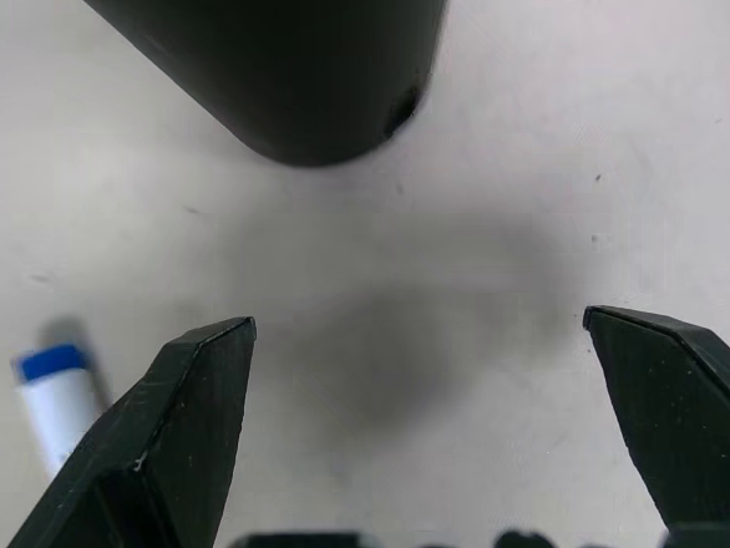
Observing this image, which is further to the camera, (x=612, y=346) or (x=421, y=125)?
(x=421, y=125)

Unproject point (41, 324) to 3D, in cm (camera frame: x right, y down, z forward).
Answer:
(-9.1, 1.4, 13.8)

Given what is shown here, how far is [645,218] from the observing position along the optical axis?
13.1 centimetres

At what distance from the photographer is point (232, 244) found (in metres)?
0.137

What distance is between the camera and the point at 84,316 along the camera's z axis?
0.451 feet

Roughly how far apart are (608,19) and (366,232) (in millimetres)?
94

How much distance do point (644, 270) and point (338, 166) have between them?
0.087 metres

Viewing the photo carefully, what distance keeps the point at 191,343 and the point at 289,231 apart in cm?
6.3

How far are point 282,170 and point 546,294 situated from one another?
7.9 cm

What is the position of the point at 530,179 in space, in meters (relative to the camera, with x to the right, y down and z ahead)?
(0.045, -0.026, 0.133)

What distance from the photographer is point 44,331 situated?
0.137 meters

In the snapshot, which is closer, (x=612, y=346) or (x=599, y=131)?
(x=612, y=346)

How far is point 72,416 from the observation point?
0.124 meters

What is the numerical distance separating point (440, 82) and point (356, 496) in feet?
0.376

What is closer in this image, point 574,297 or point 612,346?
point 612,346

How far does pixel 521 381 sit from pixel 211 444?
81 millimetres

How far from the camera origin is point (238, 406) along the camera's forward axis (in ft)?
0.304

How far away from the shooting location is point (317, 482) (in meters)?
0.124

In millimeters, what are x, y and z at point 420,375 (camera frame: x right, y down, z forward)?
(14, 26, 127)

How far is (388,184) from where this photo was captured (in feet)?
0.446

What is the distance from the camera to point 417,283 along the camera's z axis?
0.425 feet
